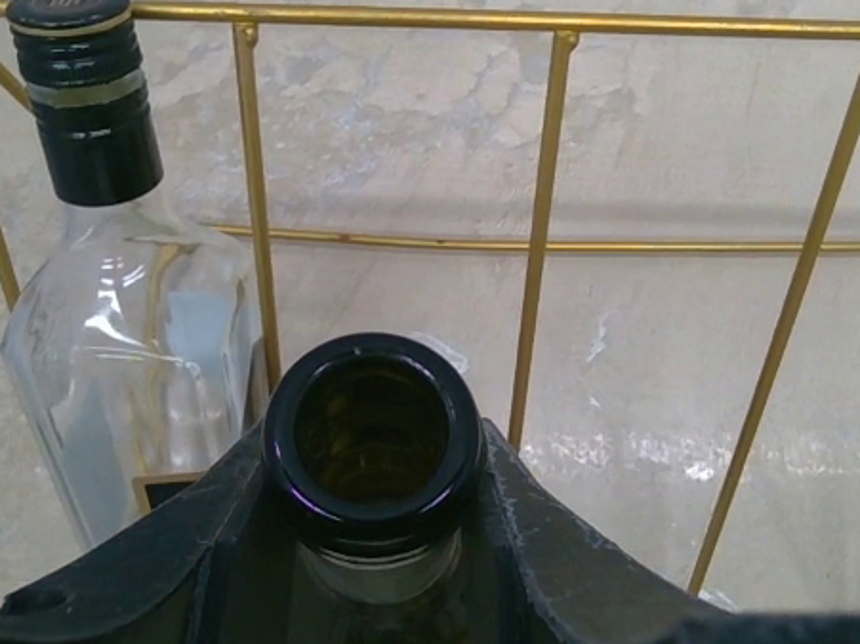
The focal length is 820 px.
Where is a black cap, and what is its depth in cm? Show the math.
Position in the image: (71, 25)
Edge pixels: (31, 107), (144, 83)
Apparent span = √((144 - 31)² + (107 - 83)²) = 116 px
Physical span ≈ 2.7 cm
Depth = focal length × physical span / apparent span = 820 × 2.7 / 116 = 19.1 cm
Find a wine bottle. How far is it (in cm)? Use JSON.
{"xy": [134, 324], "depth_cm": 22.9}
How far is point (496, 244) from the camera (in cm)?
41.4
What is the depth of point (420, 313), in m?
0.41
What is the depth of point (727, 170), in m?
0.42
